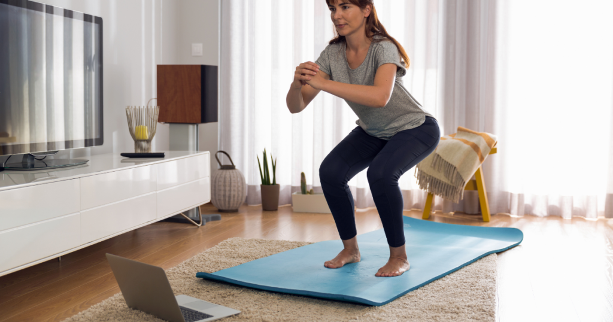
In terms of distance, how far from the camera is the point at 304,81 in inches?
76.4

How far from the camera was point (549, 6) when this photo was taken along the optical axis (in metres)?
3.50

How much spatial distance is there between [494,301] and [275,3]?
9.56ft

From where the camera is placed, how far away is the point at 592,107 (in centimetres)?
347

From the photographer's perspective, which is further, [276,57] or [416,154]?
[276,57]

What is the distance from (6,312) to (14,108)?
2.81 feet

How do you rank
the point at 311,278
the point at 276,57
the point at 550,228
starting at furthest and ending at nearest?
the point at 276,57
the point at 550,228
the point at 311,278

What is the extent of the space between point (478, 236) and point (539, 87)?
1398 millimetres

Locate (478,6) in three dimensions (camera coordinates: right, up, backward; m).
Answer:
(1.24, 1.12, -3.57)

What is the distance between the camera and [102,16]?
3059 mm

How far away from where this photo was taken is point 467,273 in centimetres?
206

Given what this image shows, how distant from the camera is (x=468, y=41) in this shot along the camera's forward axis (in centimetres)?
363

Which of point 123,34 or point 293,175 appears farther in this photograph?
point 293,175

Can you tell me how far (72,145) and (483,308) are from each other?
2.01 metres

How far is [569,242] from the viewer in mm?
2746

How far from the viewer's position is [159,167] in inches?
103

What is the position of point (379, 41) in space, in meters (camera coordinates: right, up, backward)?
(0.29, 0.48, -1.98)

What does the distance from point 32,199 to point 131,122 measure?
119cm

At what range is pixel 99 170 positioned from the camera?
2152mm

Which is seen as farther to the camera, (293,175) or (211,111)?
(293,175)

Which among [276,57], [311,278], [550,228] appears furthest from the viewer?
[276,57]

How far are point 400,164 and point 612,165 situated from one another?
7.62 ft

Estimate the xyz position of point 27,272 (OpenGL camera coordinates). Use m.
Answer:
(-1.22, -0.49, -2.16)
